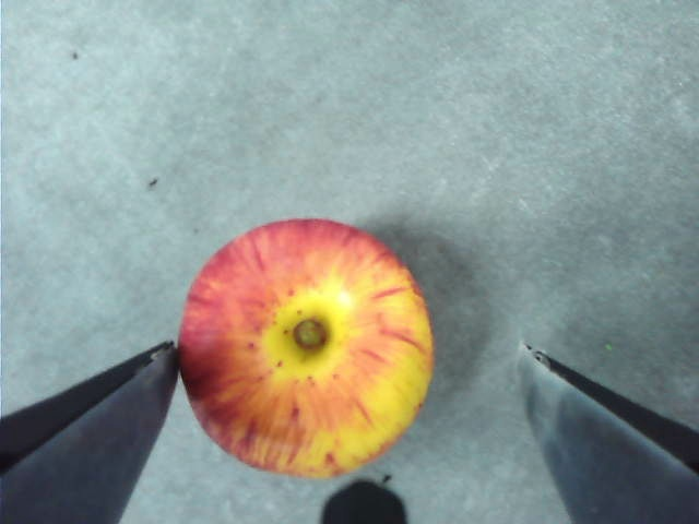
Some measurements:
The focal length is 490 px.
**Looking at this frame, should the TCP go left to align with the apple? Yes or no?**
yes

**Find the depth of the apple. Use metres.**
0.114m

